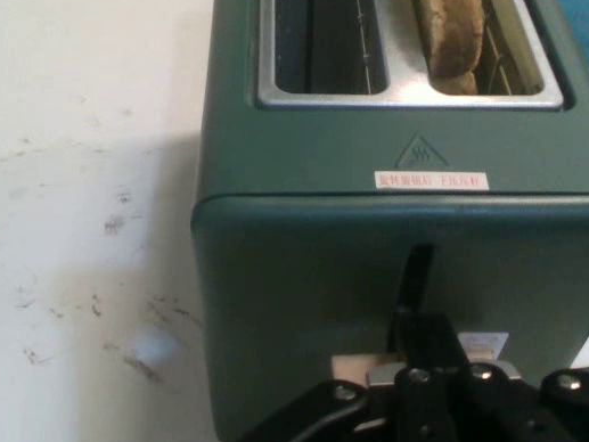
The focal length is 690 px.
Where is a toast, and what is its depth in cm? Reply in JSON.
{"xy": [449, 23], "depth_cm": 20.7}
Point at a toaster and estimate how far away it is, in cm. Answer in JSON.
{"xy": [310, 262], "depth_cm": 19.1}
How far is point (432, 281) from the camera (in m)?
0.200
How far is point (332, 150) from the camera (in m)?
0.191
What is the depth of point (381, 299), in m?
0.206
